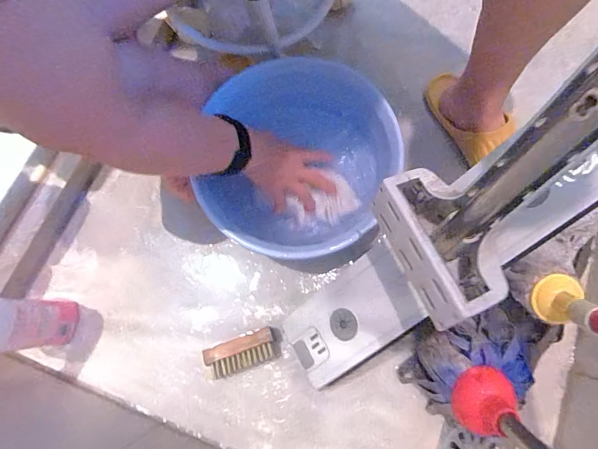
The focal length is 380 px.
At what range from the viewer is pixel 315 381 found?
507mm

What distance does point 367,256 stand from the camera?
0.465 metres

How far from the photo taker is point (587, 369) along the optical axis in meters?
0.482

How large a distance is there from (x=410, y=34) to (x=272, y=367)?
600 mm

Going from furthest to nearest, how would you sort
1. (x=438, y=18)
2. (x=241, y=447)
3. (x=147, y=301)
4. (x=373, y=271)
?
1. (x=438, y=18)
2. (x=147, y=301)
3. (x=241, y=447)
4. (x=373, y=271)

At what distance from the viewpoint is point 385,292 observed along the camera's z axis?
17.67 inches

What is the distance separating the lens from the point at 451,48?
24.57 inches

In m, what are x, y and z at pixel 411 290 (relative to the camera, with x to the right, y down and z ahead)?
(0.131, 0.075, 0.431)

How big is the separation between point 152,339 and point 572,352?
0.599m

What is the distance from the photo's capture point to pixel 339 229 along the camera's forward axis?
0.564 metres

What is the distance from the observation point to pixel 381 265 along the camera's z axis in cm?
45.4

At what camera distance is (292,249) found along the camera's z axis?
499 millimetres

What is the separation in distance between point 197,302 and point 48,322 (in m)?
0.180

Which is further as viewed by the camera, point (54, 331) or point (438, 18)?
point (438, 18)

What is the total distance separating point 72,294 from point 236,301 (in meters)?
0.233

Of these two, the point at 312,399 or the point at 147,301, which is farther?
the point at 147,301

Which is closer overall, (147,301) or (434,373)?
(434,373)

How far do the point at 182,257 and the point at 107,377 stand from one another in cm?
18.2

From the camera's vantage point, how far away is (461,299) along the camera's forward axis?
0.288 m

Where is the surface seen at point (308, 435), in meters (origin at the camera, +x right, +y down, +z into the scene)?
(0.016, 0.276, 0.516)

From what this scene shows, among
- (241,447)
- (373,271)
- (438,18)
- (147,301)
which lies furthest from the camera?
(438,18)

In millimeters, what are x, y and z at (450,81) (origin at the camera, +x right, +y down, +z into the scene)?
(245, -231, 575)

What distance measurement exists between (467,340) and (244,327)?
1.003 ft
